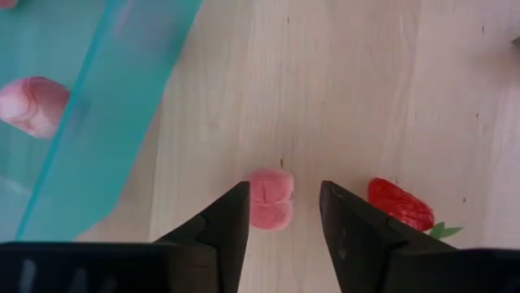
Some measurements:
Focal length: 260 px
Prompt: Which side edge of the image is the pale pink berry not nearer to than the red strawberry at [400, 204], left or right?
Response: Right

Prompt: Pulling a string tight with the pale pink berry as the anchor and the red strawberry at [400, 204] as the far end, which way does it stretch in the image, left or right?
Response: Right

